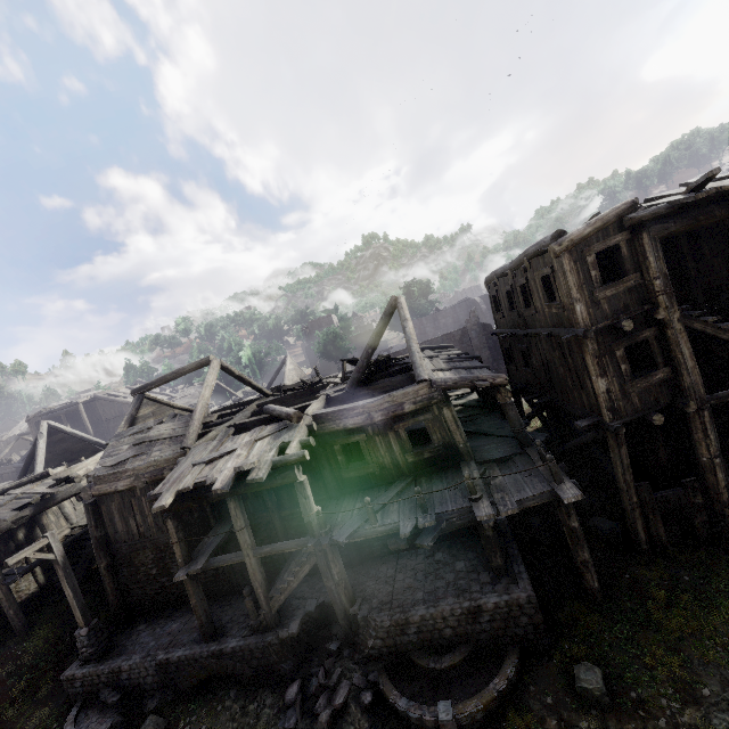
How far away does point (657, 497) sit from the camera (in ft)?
35.3

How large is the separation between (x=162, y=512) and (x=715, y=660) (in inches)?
663

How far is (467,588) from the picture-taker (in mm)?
10383

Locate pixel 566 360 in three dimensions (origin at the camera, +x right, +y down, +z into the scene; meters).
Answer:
(6.76, -0.13, 12.20)

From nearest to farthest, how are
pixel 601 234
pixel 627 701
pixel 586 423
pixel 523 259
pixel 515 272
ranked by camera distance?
pixel 627 701 < pixel 601 234 < pixel 586 423 < pixel 523 259 < pixel 515 272

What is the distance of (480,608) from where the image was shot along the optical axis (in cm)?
956

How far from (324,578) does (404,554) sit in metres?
3.33

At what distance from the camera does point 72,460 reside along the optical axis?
82.5 feet

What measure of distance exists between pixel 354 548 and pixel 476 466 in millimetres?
5293

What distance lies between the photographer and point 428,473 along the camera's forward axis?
12.6 metres

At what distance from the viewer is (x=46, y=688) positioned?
13727mm

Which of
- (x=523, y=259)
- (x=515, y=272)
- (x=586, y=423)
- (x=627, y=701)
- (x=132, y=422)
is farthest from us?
(x=132, y=422)

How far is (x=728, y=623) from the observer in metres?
8.24

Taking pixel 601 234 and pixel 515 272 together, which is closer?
pixel 601 234

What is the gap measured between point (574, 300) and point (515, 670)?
32.1ft

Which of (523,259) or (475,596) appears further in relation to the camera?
(523,259)

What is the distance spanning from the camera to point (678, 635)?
8688mm

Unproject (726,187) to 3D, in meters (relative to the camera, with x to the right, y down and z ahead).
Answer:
(9.15, -4.48, 9.22)

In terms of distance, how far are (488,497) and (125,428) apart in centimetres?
1593

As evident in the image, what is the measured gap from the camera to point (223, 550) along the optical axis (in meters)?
13.9

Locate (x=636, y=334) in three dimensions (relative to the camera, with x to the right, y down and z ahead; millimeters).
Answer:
(7773, -864, 10430)

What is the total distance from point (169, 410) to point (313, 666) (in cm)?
1462

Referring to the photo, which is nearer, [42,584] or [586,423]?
[586,423]
